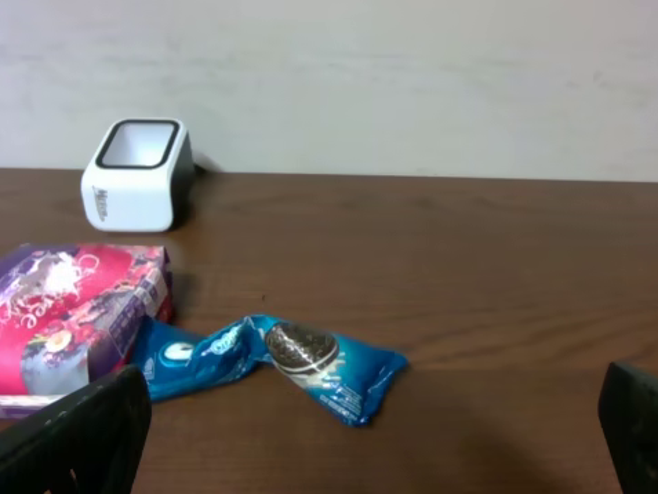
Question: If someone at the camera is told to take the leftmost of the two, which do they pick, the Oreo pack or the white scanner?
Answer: the white scanner

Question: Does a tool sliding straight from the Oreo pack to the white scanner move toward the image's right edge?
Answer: no

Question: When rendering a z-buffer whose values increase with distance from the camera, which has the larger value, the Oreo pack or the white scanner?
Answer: the white scanner

